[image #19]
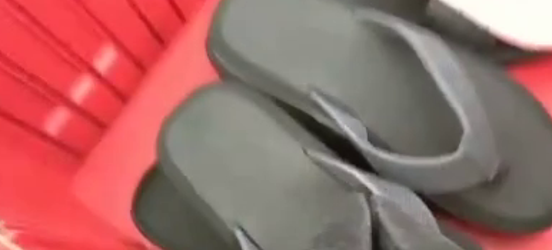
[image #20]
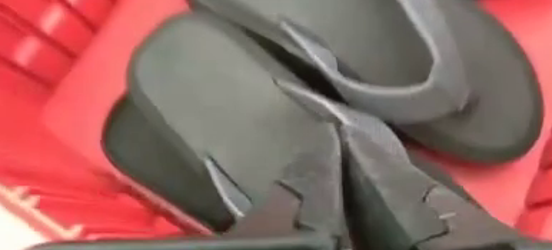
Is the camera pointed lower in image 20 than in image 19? yes
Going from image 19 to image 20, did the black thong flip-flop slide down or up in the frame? up
